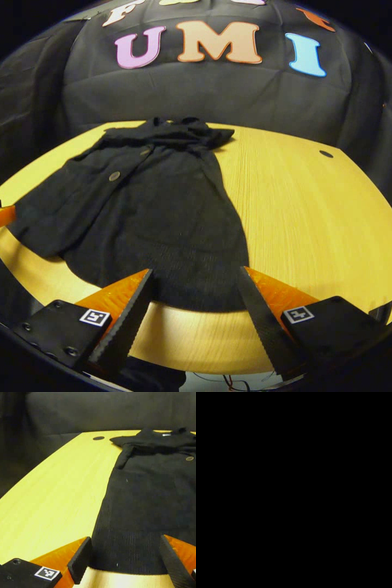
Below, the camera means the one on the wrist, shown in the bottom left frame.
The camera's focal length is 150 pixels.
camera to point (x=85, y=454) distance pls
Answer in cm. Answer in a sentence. Along the camera's viewing axis, point (x=85, y=454) is 48.3 centimeters out.
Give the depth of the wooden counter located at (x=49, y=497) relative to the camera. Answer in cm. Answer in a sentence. The distance from the camera to the wooden counter located at (x=49, y=497) comes out to 31.5 centimeters.
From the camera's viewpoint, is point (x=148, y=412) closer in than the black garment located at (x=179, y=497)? nope
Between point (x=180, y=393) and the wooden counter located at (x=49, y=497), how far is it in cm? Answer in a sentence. The distance separating the wooden counter located at (x=49, y=497) and point (x=180, y=393) is roughly 78.3 centimeters.
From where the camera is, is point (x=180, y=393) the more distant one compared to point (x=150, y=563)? yep
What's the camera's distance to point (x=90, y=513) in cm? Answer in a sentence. Point (x=90, y=513) lies at roughly 26.0 centimeters from the camera.
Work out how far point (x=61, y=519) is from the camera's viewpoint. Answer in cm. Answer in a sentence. By my estimate, point (x=61, y=519) is 25.6 centimeters from the camera.
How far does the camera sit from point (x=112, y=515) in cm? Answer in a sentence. The estimated depth of point (x=112, y=515) from the camera is 23.6 centimeters.
